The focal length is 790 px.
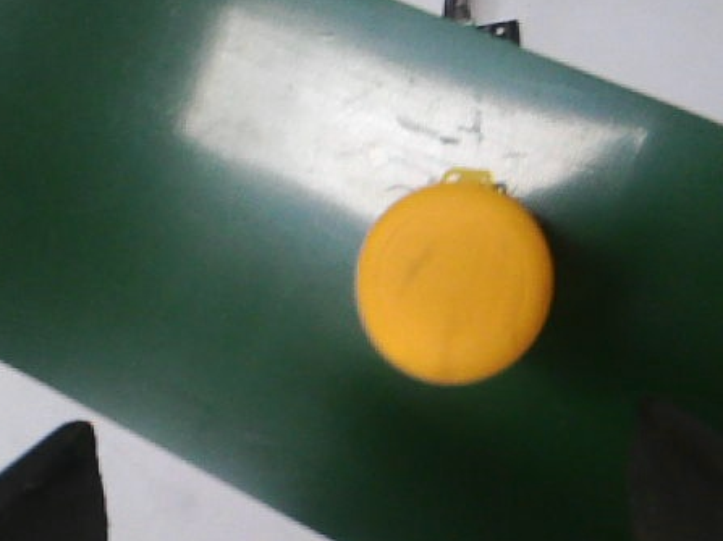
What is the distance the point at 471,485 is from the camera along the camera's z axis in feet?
0.707

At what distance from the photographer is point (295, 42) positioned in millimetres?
223

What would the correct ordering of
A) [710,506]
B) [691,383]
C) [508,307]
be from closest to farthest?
[710,506]
[508,307]
[691,383]

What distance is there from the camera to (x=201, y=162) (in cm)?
23.1

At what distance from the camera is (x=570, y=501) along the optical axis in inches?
8.25

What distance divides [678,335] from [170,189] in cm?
14.6

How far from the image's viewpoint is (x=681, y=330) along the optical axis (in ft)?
0.663

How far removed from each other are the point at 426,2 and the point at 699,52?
93 millimetres

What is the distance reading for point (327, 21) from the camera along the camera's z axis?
221 mm

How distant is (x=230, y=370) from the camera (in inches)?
9.08

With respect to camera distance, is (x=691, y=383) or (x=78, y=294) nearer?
(x=691, y=383)

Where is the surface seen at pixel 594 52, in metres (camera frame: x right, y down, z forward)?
(0.079, -0.074, 0.268)

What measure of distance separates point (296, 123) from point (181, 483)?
0.162 meters

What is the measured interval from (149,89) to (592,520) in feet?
0.567

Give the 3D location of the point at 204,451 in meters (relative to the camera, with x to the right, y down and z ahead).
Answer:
(-0.046, 0.053, 0.234)

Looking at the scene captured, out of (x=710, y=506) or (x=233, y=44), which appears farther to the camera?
(x=233, y=44)

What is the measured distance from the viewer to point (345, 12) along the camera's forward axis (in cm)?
22.0

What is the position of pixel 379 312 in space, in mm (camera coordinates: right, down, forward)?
(3, 8, 144)

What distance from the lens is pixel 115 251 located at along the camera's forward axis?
23.8 cm

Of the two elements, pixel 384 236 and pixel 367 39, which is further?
pixel 367 39

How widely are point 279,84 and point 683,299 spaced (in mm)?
123

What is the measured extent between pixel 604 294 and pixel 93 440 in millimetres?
139

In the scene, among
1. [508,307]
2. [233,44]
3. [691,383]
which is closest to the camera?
[508,307]
